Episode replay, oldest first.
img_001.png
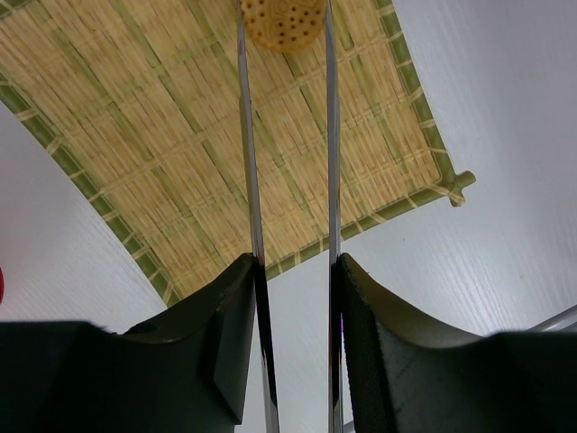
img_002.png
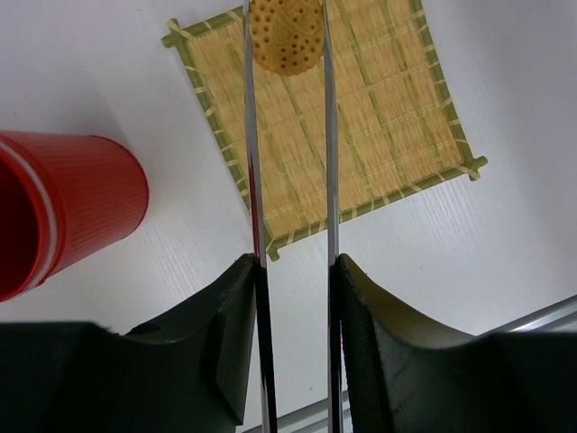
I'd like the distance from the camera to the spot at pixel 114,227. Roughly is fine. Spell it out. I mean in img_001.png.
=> Nine inches
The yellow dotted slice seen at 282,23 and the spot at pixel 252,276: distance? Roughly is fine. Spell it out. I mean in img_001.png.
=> Five inches
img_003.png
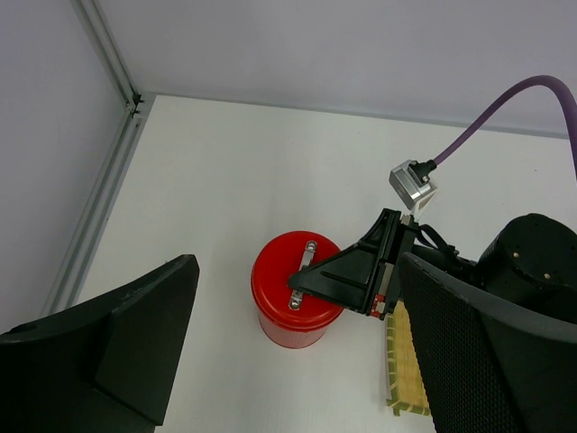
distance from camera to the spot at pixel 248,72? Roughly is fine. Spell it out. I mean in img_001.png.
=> Eight inches
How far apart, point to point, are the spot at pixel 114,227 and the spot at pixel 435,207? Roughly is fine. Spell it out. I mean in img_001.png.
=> Nine inches
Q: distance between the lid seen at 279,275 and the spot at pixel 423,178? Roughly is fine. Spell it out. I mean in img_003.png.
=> Seven inches
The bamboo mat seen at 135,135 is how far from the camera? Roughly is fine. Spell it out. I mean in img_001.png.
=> Eight inches
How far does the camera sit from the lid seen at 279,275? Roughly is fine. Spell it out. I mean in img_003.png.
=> Fifteen inches
